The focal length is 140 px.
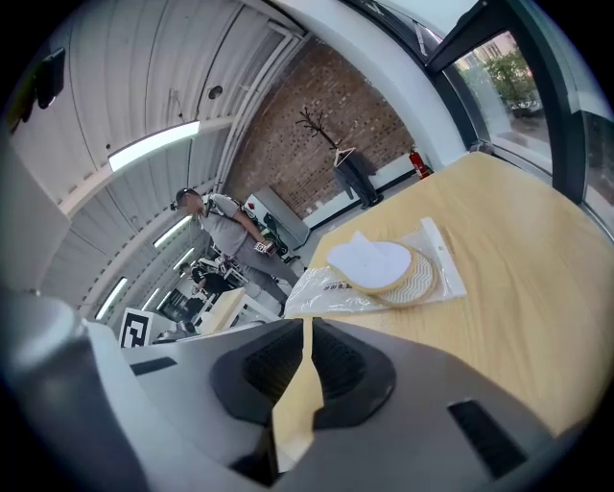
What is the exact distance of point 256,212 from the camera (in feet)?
9.350

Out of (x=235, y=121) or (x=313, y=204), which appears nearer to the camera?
(x=235, y=121)

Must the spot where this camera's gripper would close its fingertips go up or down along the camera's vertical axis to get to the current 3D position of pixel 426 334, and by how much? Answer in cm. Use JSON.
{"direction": "down", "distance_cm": 4.7}

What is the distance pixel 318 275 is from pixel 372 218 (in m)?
0.232

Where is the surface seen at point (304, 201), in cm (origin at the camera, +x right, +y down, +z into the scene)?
(-8.8, -96.4, 291.8)

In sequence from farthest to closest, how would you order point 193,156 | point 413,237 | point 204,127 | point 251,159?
point 251,159
point 193,156
point 204,127
point 413,237

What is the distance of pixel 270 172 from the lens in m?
2.712

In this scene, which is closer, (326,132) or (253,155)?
(326,132)

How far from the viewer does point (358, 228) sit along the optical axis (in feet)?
1.431

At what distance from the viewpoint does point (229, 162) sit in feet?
8.758

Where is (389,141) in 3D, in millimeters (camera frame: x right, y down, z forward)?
(1127, -1494, 1621)

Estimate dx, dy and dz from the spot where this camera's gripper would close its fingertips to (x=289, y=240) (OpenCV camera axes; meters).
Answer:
(-0.415, -0.208, 2.983)

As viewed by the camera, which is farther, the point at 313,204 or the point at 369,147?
the point at 313,204

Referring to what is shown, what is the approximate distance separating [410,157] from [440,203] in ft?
5.494

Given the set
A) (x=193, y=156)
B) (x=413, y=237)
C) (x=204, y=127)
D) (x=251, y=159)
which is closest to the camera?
(x=413, y=237)

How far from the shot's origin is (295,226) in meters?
3.066

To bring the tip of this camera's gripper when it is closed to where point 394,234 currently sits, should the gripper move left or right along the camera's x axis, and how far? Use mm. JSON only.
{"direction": "right", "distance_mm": 192}

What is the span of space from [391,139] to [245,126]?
95.92 inches

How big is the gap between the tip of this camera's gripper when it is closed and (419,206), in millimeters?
347

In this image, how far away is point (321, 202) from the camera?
109.68 inches

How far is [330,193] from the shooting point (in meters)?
2.597

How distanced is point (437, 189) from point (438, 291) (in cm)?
26.6

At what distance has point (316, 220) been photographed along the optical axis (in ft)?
10.312

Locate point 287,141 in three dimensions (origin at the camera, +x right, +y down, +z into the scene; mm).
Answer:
(-373, -1838, 2173)

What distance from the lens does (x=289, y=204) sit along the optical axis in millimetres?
3106

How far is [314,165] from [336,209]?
2.992ft

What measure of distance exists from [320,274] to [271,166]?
2.893 m
